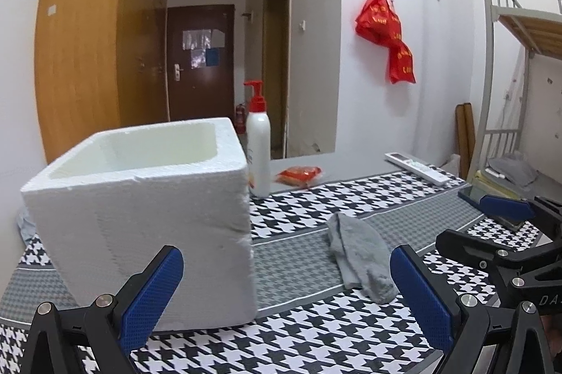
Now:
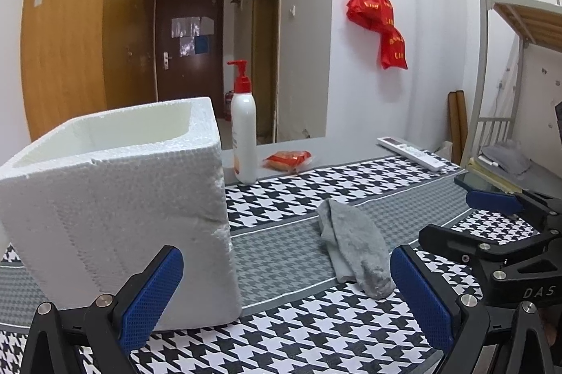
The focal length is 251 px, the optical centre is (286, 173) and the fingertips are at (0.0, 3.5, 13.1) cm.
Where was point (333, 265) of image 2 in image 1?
[341, 273]
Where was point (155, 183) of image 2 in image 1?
[191, 198]
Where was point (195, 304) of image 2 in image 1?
[216, 305]
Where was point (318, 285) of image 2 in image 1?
[327, 290]
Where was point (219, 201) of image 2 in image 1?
[244, 214]
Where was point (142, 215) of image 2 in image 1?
[178, 225]
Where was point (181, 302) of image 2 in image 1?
[204, 304]
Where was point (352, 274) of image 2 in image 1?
[358, 281]
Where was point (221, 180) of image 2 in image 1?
[247, 197]
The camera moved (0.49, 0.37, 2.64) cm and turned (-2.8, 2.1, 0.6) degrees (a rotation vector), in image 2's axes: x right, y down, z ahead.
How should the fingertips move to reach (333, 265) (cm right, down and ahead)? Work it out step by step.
Same point in image 1: (341, 273)
Lens distortion: small
Without the rotation = (341, 273) rotated by (2.8, -2.1, -0.6) degrees = (331, 258)
Shift in y = 258 - 265 = -7 px, too small to triangulate
Depth by eye ≈ 24.8 cm
Right of the camera ≈ 5.0 cm
Down from the camera ≈ 9.7 cm
From the fingertips = (right, down, depth) - fingertips = (5.0, 9.7, 24.8) - (0.0, 3.5, 13.1) = (5.0, 6.2, 11.7) cm
Would the fingertips close on that exact spot? no
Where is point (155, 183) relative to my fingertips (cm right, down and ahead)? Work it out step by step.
Same point in image 1: (191, 198)
Lens distortion: too large to triangulate
Depth by eye ≈ 11.6 cm
Right of the camera ≈ -6.7 cm
Down from the camera ≈ 0.5 cm
From the fingertips = (right, down, depth) - fingertips = (-6.7, 0.5, 11.6) - (0.0, 3.5, 13.1) = (-6.7, -3.0, -1.5) cm
Would the fingertips close on that exact spot? no
